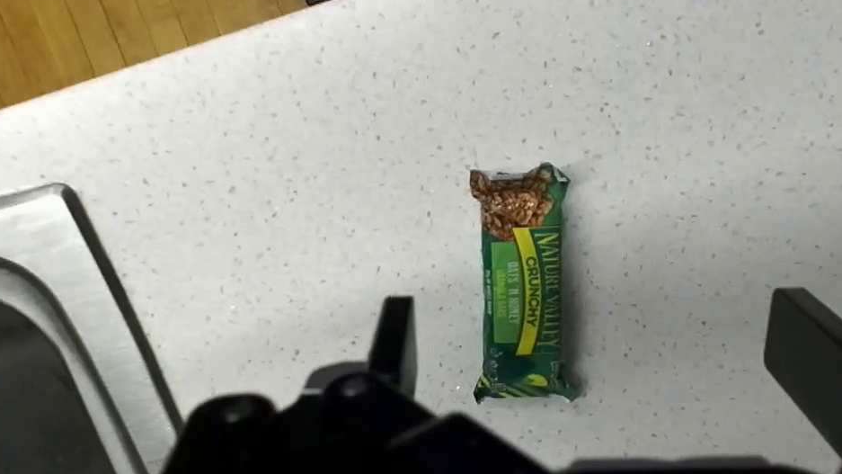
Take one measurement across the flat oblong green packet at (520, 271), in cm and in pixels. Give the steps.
True size ≈ 11.6 cm
Endpoints: (517, 174), (525, 397)
Size in the image = √((525 - 517)² + (397 - 174)²) = 223 px
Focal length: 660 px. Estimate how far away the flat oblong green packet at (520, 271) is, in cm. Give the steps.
Depth = focal length × true size / size in the image = 660 × 11.6 / 223 = 34.3 cm
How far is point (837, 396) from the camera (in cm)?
12.9
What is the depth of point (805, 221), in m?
0.347
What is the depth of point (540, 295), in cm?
32.8
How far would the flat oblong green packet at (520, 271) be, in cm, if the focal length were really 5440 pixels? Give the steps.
Depth = focal length × true size / size in the image = 5440 × 11.6 / 223 = 283.0 cm
